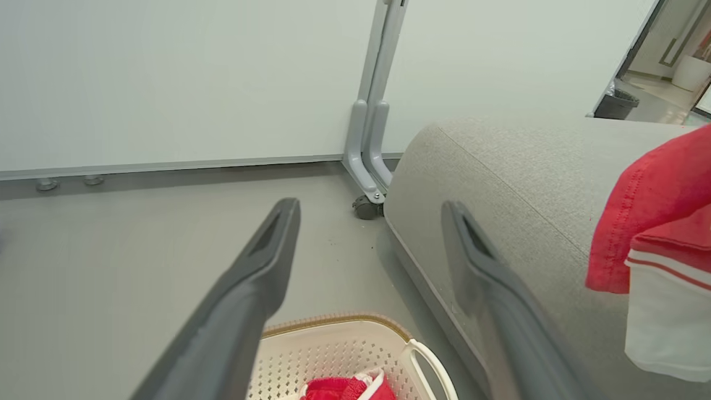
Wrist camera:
> From this vantage point, how far off is point column 129, row 19? Answer in millimetres.
Around 593 millimetres.
> Okay, how far behind point column 304, row 344 does point column 432, row 325 sit? Answer in millimetres.
Point column 432, row 325 is 202 millimetres farther back.
> Depth check: which is nearer the camera, point column 338, row 218 or point column 397, row 175?
Point column 397, row 175, by the look of it.
> Need depth of point column 23, row 290 from the camera. Answer in millimetres.
Somewhere near 558 millimetres.
